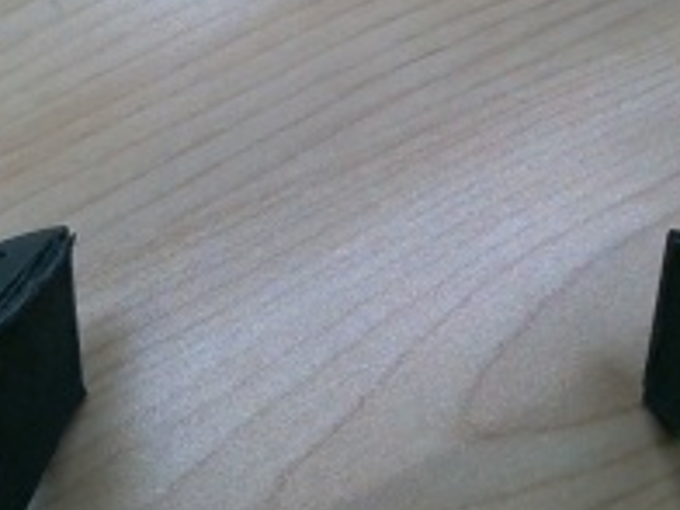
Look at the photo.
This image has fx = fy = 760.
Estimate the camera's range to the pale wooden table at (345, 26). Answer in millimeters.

It's about 133 mm away.

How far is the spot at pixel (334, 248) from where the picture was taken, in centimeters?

Roughly 11.3 cm.

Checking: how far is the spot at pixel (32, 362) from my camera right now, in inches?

It's 2.9 in away.

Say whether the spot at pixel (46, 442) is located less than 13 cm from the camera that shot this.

yep

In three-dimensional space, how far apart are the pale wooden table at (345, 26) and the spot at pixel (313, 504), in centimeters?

My estimate is 8.1 cm.

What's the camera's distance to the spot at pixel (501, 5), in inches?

Depth: 5.4 in.

